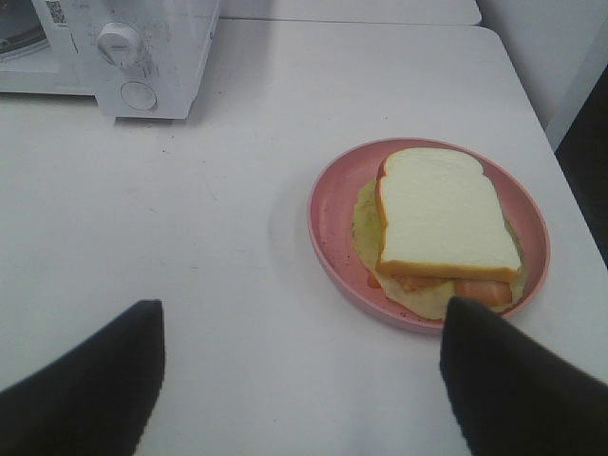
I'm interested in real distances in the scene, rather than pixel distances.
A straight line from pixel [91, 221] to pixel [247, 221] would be 5.7 inches long.
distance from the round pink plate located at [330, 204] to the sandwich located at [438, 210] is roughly 4.0 inches
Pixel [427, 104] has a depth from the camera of 22.5 inches.
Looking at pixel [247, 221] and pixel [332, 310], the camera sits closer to pixel [332, 310].
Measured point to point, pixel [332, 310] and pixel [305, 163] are 6.8 inches apart.
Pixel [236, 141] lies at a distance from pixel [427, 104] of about 9.2 inches.
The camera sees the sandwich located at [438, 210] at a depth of 15.5 inches.
